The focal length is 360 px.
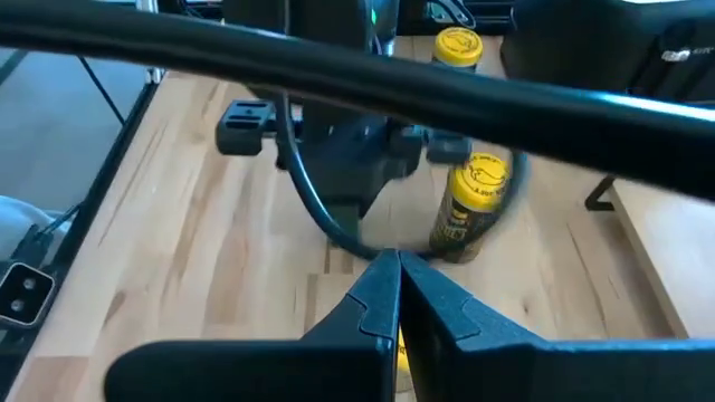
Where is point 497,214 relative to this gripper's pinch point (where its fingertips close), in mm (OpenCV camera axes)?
(91, -10, 164)

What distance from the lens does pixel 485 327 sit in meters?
0.061

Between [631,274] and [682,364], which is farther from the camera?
[631,274]

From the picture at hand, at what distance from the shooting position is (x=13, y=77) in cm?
168.1

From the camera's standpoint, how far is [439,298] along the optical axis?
0.238 feet

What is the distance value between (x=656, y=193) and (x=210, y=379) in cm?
41.9

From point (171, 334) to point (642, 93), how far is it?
50.4cm

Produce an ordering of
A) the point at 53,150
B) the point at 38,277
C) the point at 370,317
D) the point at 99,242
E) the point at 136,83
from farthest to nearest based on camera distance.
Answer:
the point at 53,150, the point at 136,83, the point at 99,242, the point at 38,277, the point at 370,317

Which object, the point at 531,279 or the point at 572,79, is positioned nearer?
the point at 531,279

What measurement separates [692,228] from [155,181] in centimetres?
53.4

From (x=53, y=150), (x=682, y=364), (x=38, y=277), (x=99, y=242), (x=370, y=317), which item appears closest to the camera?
(x=682, y=364)

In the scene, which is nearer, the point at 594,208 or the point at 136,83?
the point at 594,208

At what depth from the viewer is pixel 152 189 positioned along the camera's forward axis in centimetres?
40.1

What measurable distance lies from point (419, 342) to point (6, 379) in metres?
0.385

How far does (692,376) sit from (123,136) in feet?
1.763

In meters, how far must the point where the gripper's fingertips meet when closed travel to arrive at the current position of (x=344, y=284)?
0.236

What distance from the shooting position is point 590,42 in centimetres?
34.1

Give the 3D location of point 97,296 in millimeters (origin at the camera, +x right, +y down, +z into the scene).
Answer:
(-245, 86, 331)

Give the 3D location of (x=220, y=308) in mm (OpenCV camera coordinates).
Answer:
(-128, 95, 324)

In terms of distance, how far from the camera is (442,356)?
6.3 centimetres

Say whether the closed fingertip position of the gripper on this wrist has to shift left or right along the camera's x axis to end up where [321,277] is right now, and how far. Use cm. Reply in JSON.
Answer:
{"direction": "left", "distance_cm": 5.0}

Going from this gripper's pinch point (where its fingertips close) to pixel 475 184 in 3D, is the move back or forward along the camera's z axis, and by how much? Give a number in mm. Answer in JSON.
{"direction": "forward", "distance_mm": 152}

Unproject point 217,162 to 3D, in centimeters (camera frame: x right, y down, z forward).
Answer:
(-17.1, -4.8, 42.3)

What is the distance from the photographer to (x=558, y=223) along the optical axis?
369mm

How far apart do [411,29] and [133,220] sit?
0.465 m

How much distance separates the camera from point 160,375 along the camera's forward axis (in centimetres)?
3.5

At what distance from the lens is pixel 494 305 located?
0.323 m
